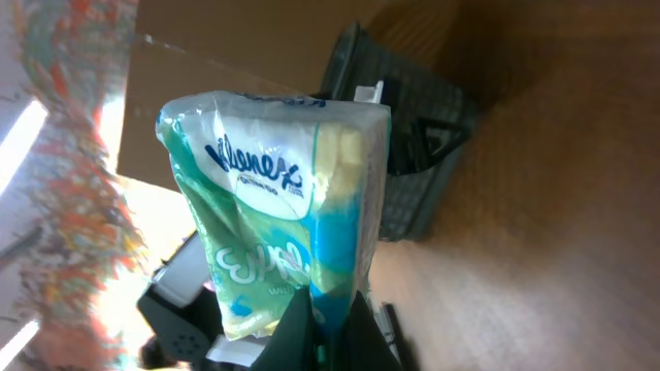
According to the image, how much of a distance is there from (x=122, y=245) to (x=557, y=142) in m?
3.26

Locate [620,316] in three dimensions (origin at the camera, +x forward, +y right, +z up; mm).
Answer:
(312, 276, -125)

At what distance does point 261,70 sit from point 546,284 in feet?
3.29

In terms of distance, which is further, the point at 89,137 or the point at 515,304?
the point at 89,137

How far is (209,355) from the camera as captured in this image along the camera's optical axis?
46.5cm

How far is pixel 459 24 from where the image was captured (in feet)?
2.61

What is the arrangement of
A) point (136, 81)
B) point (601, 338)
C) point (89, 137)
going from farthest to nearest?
point (89, 137) > point (136, 81) > point (601, 338)

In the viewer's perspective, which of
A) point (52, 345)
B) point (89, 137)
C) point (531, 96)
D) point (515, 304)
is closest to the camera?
point (515, 304)

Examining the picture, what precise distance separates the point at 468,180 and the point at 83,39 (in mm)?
2773

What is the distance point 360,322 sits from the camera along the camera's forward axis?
7.3 centimetres

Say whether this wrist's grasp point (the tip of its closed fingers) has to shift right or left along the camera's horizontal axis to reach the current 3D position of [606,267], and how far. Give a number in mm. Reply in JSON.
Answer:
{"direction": "right", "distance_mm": 283}

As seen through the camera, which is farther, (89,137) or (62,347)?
(62,347)

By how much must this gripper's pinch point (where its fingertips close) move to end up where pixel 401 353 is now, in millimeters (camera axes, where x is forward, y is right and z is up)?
(549, 145, -294)

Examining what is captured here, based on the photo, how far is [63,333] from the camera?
122.64 inches

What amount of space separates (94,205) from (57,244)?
0.52 meters

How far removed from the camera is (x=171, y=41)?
1.10 m

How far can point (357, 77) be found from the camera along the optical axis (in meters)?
0.59

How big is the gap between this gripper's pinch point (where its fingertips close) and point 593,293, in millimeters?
376

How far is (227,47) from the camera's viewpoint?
3.601ft

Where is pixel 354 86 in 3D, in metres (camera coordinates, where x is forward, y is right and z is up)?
(0.594, 0.048, 0.174)

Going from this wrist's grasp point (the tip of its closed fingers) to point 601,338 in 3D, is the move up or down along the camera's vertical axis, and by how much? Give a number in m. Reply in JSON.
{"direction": "down", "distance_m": 0.115}

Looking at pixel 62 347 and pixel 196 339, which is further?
pixel 62 347

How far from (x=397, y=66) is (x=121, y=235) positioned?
9.866ft

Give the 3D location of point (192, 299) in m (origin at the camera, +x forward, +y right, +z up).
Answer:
(0.456, -0.184, -0.158)

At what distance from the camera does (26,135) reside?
2428 mm

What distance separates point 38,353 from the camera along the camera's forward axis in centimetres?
315.7

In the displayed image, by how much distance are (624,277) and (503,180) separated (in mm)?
214
